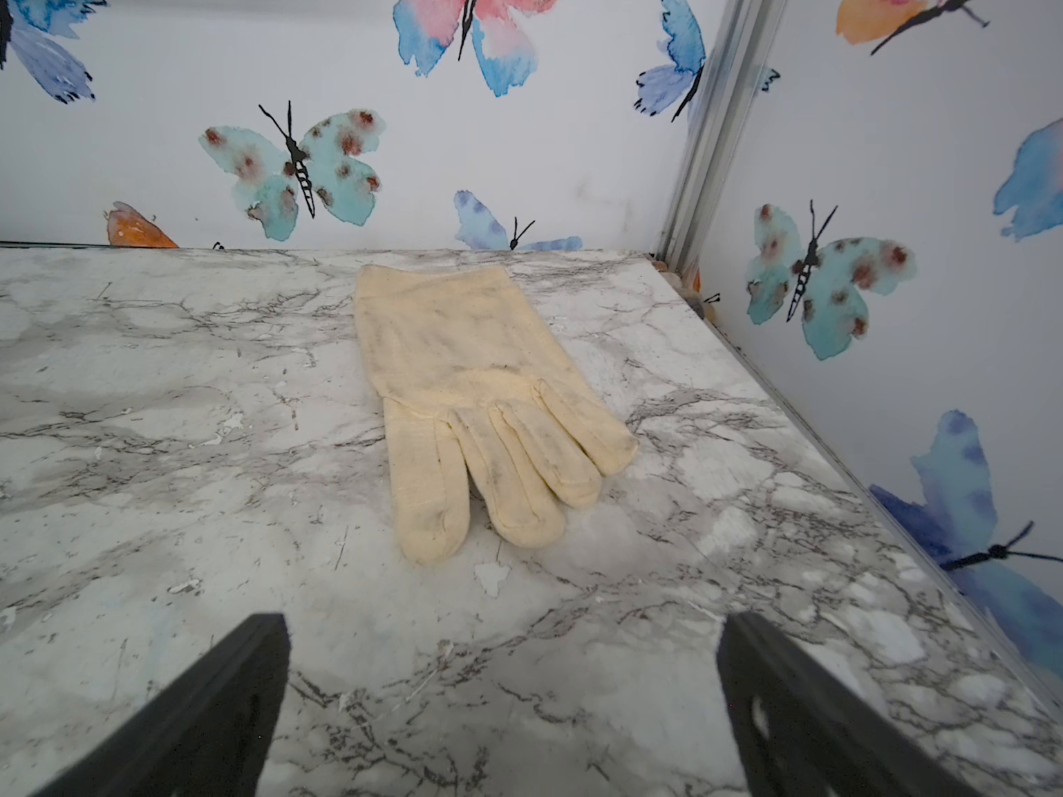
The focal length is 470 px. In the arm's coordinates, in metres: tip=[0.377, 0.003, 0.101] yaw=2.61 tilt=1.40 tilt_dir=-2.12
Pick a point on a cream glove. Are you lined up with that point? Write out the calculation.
Cream glove: at (477, 380)
Spot straight below the gripper: (471, 792)
Gap right in the image ≈ -0.005 m
Gap up in the image ≈ 0.178 m
Image right, in the arm's axes = (cos(yaw), sin(yaw)) = (cos(2.61), sin(2.61)) = (-0.862, 0.507)
Image up, in the arm's axes = (-sin(yaw), cos(yaw)) = (-0.507, -0.862)
Move = gap right × image right + gap up × image up = -0.005 × (-0.862, 0.507) + 0.178 × (-0.507, -0.862) = (-0.086, -0.156) m
Goal = tip + move = (0.377, 0.003) + (-0.086, -0.156) = (0.291, -0.153) m
Length of the move = √((-0.086)² + (-0.156)²) = 0.178 m
Lined up (within 0.02 m)? 0.178 ≥ 0.02, so no
